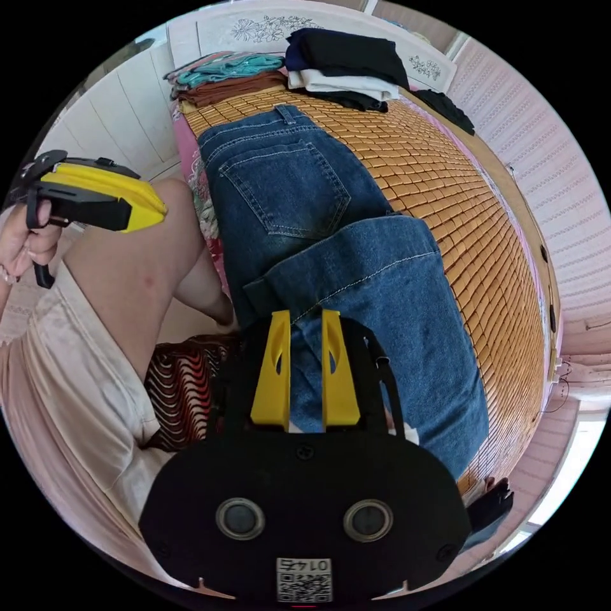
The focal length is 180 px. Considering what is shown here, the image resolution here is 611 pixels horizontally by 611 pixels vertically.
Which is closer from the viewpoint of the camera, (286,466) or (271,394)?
(286,466)

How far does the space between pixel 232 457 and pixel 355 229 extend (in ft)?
0.616

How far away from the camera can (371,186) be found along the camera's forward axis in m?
0.209

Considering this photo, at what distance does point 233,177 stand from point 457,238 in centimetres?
39.9

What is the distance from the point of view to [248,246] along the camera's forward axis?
0.174 metres

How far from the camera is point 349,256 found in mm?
161

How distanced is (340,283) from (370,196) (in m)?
0.151

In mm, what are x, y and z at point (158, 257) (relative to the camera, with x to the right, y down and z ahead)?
(-202, -71, 187)

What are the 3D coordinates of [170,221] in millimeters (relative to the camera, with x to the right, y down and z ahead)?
(-200, -129, 198)

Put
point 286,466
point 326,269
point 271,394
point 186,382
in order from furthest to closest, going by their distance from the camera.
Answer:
point 186,382 > point 326,269 > point 271,394 > point 286,466

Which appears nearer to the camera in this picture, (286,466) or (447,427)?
(286,466)

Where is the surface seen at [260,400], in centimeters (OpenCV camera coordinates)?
(-1.8, 3.6, 6.4)

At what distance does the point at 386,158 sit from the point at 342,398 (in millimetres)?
418

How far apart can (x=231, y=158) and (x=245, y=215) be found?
93 mm

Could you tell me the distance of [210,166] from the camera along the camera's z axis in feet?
0.573

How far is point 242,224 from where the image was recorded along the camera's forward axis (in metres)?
0.172

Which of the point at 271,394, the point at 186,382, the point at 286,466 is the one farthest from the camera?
the point at 186,382

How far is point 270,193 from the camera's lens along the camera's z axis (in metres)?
0.177

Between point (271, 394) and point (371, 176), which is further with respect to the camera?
point (371, 176)

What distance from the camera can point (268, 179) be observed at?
0.176 metres

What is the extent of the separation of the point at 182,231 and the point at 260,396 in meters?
0.280

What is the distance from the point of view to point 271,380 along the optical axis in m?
0.072

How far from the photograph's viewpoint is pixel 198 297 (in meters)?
0.380
